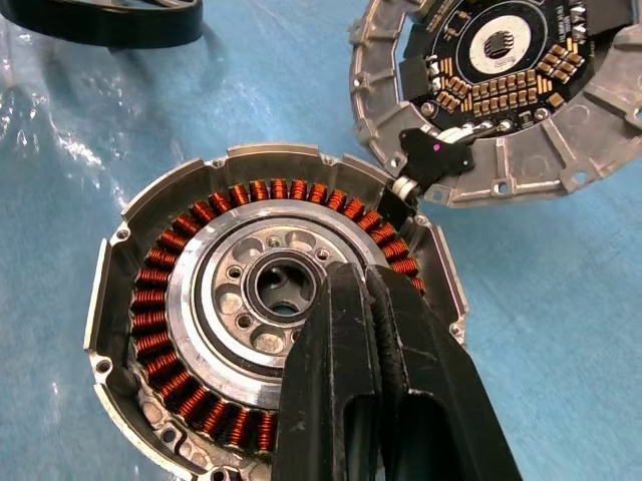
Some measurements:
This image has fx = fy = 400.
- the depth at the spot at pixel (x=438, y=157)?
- The depth is 11.3 cm.
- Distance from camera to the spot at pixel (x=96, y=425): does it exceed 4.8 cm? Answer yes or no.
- Yes.
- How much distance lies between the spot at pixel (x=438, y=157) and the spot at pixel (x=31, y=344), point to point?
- About 12.7 cm apart.
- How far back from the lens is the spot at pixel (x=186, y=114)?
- That's 16.4 cm.
